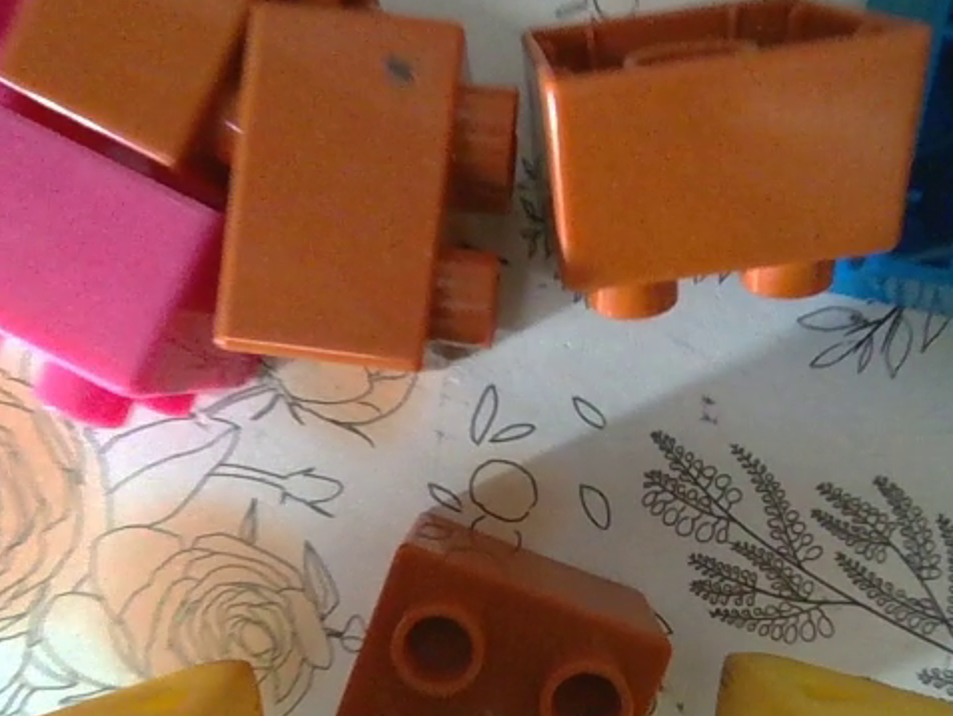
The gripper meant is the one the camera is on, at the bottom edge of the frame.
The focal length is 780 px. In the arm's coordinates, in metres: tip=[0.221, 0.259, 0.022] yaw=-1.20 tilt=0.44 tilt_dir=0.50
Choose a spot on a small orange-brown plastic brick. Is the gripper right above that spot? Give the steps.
Small orange-brown plastic brick: at (500, 693)
Going straight down, the gripper lands at: (491, 698)
Gap right in the picture ≈ 0.002 m
Gap up in the picture ≈ 0.005 m
Picture right, in the arm's axes = (cos(yaw), sin(yaw)) = (cos(-1.20), sin(-1.20)) = (0.362, -0.932)
Picture up, in the arm's axes = (-sin(yaw), cos(yaw)) = (0.932, 0.362)
Move = gap right * picture right + gap up * picture up = 0.002 * (0.362, -0.932) + 0.005 * (0.932, 0.362) = (0.005, 0.000) m
Goal = tip + move = (0.221, 0.259) + (0.005, 0.000) = (0.226, 0.259) m
Distance to move = sqrt(0.005^2 + 0.000^2) = 0.005 m
Lined up (within 0.02 m)? 0.005 < 0.02, so yes
